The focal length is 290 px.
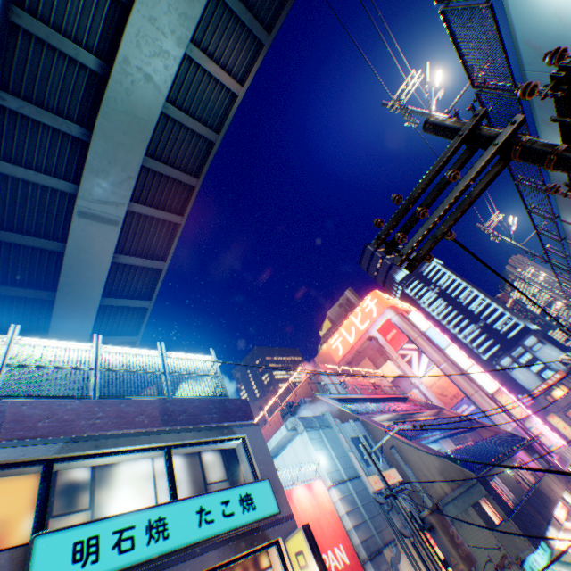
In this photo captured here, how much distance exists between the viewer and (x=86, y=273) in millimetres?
16000

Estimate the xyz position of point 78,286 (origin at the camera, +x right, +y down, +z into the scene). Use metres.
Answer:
(-11.77, 0.08, 16.27)

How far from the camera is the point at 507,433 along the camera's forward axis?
26625 millimetres

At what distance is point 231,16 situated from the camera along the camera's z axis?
1345 cm

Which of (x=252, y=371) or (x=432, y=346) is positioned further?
(x=252, y=371)

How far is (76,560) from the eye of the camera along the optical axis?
17.7 feet

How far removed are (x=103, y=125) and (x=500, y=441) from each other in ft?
111

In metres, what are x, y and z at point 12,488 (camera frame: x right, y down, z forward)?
(-5.90, 4.40, 6.18)

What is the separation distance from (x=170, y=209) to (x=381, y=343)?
117ft

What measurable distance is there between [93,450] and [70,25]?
15.7m

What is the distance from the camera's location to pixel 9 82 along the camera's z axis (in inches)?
461

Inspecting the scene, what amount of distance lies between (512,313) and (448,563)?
86081mm

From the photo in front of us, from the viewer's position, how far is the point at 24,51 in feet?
37.4

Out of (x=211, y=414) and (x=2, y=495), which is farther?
(x=211, y=414)

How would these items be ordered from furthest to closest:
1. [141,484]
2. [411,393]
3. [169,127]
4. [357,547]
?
[411,393]
[169,127]
[357,547]
[141,484]

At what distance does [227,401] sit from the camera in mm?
10641

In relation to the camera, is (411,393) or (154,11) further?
(411,393)

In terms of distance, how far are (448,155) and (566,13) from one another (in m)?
4.16

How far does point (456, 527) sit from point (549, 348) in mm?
76571

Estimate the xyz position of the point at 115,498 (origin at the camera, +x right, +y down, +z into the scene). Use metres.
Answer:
(-4.20, 5.26, 7.05)

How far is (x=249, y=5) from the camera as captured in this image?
13406 mm

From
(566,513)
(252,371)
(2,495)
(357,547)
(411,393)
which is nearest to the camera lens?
(2,495)

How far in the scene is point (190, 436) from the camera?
8.76 metres
